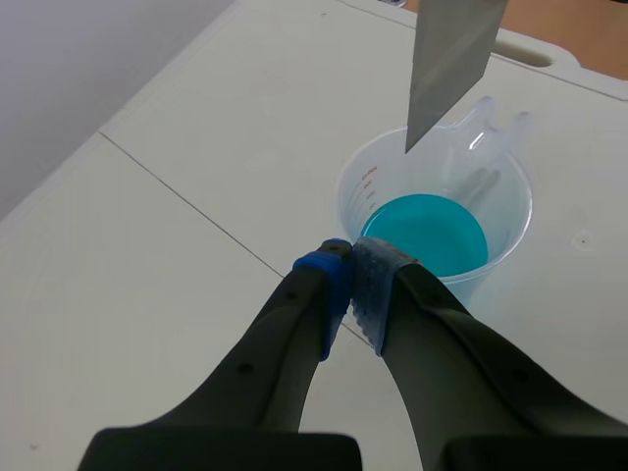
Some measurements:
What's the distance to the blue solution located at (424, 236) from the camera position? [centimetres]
25.7
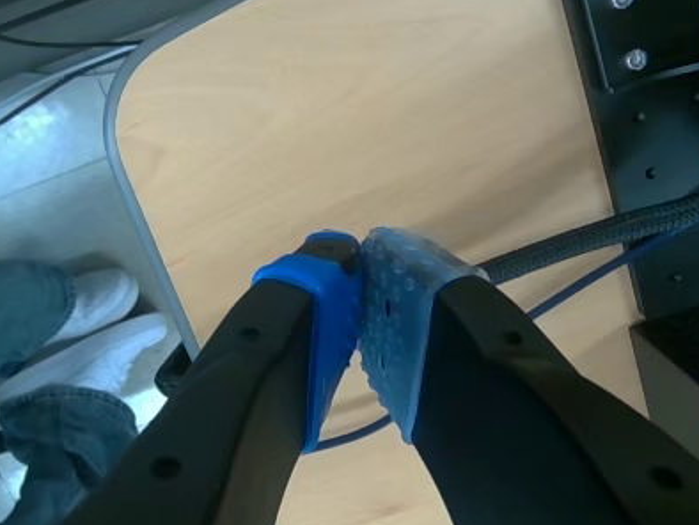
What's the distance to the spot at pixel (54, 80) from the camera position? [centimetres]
105.9
